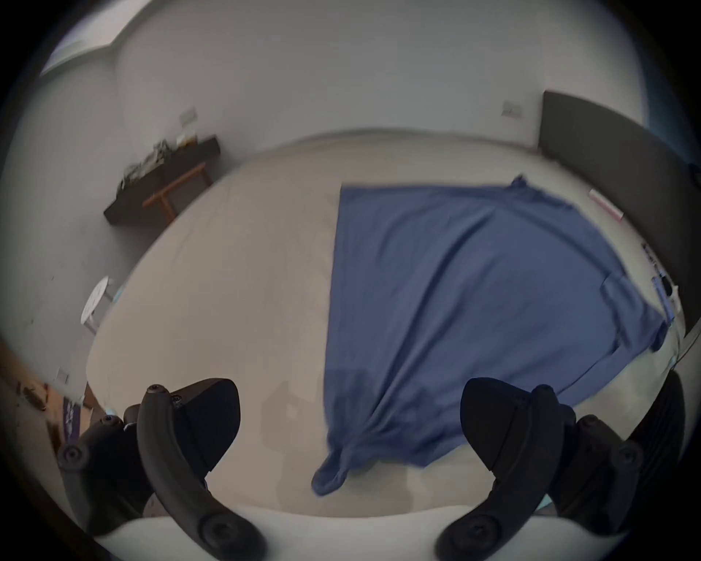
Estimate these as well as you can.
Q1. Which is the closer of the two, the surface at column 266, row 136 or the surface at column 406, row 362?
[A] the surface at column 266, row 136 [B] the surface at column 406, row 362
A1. B

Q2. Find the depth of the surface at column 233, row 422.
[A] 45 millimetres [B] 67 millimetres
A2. B

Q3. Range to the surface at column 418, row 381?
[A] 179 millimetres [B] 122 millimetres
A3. A

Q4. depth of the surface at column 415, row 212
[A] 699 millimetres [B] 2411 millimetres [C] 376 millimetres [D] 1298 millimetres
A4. C

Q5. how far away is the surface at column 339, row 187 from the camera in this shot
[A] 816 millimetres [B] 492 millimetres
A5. B

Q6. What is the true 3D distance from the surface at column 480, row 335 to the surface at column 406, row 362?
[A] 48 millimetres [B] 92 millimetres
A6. B

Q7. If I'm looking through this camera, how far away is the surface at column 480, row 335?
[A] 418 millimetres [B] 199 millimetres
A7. B

